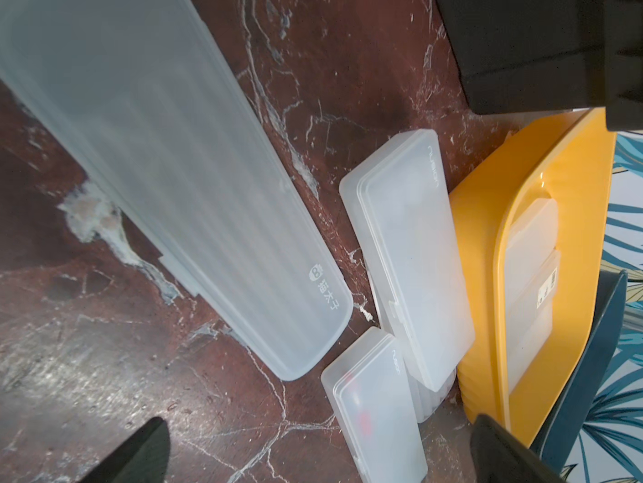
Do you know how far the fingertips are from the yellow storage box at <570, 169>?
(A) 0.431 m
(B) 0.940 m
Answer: A
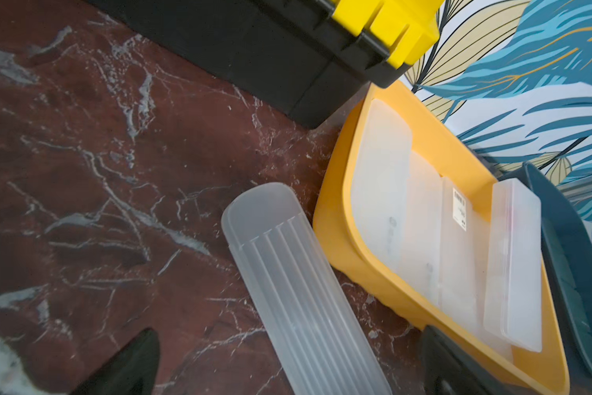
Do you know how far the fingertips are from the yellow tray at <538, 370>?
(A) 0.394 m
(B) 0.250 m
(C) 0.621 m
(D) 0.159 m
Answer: A
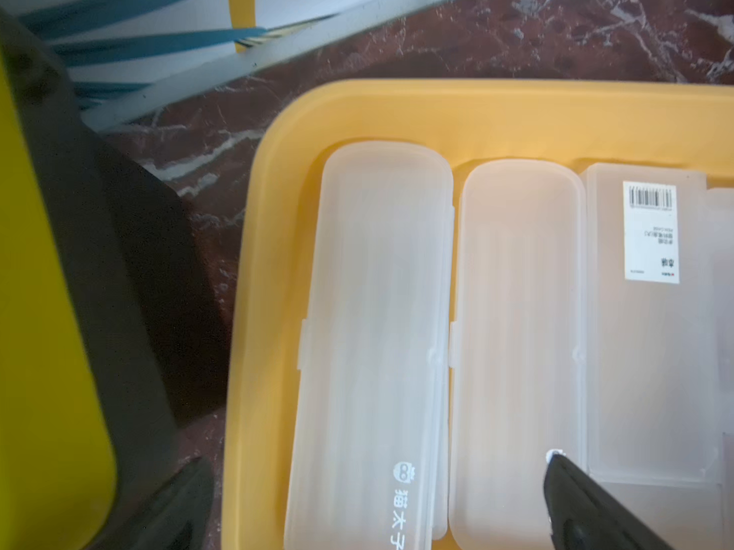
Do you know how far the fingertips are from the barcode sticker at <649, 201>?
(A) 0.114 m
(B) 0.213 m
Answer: B
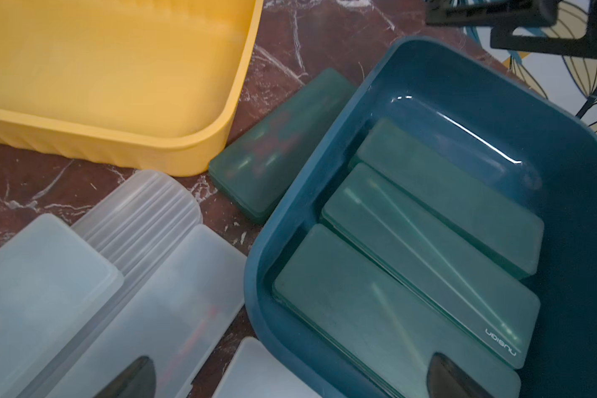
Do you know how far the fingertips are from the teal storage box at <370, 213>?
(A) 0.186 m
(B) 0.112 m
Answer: A
